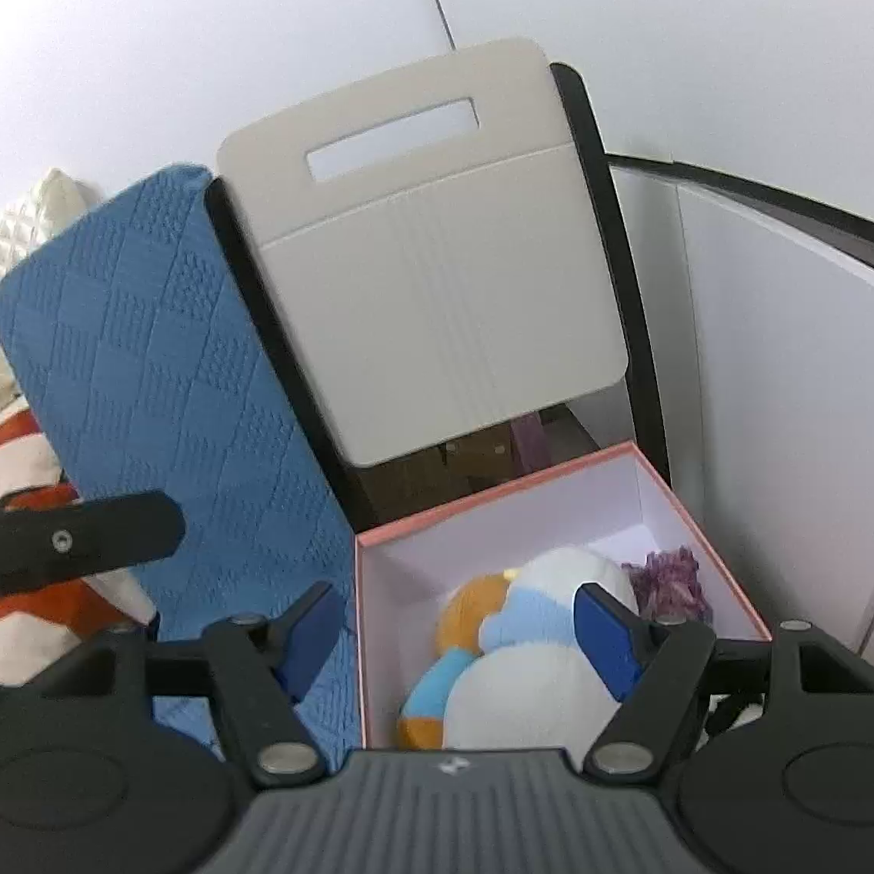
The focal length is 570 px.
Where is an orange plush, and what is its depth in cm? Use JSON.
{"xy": [484, 594], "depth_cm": 47.9}
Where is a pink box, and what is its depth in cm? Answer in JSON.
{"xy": [608, 500], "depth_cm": 57.0}
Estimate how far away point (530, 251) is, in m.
0.47
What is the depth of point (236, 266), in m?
0.44
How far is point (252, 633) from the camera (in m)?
0.09
